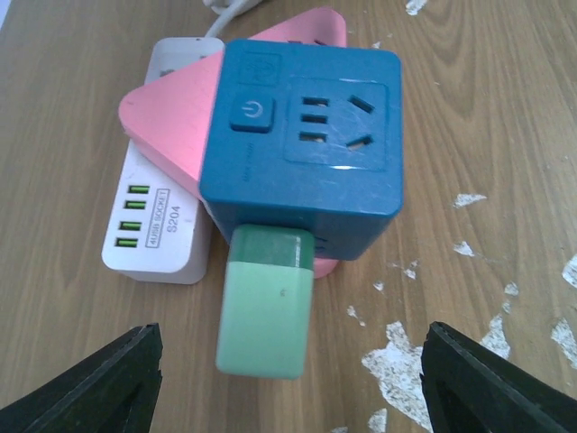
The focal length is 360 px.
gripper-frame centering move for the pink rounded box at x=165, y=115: Left: 2.5 inches / up: 1.7 inches.
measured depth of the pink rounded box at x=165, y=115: 7.0 inches.
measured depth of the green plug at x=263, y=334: 4.0 inches.
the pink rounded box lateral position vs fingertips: Left: 2.5 inches.
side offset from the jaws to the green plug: Left: 0.3 inches.
